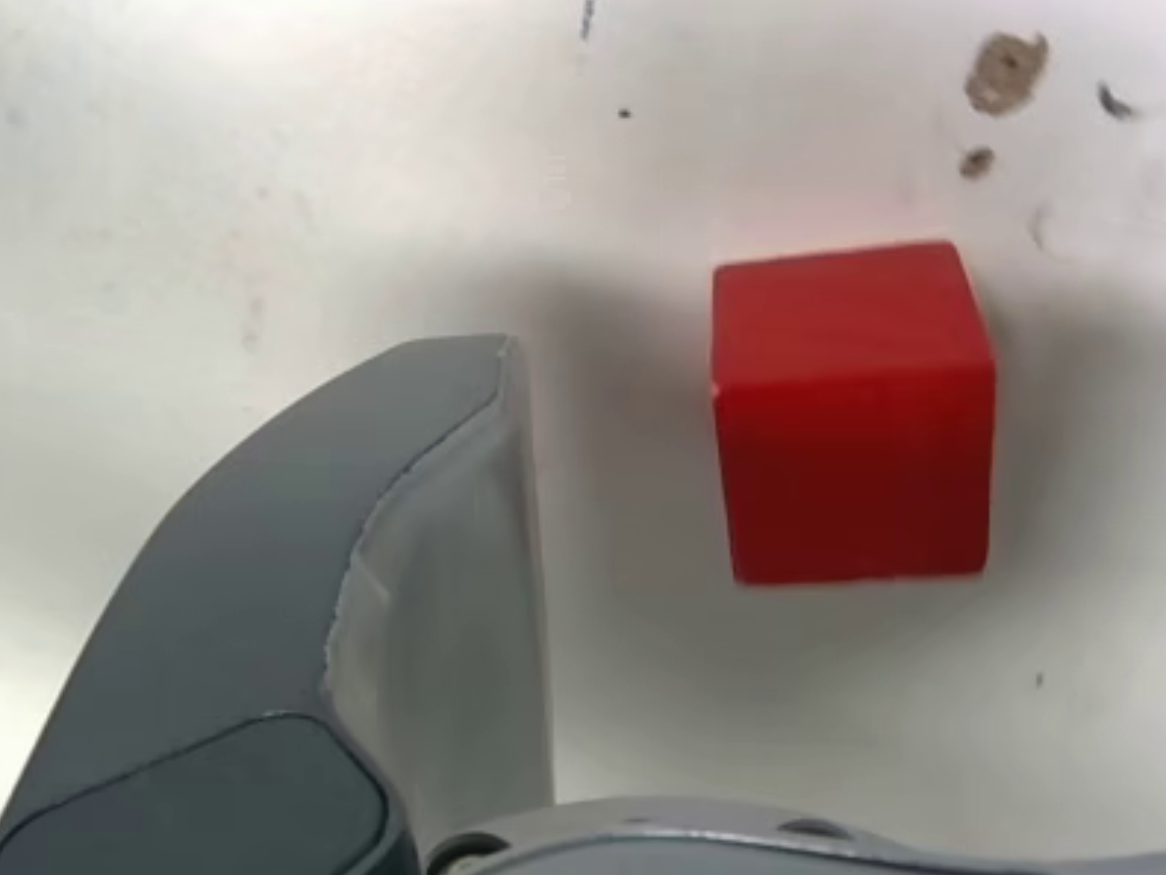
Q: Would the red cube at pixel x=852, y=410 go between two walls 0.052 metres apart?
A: yep
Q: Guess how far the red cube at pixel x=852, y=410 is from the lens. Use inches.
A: 6.5 inches from the camera.
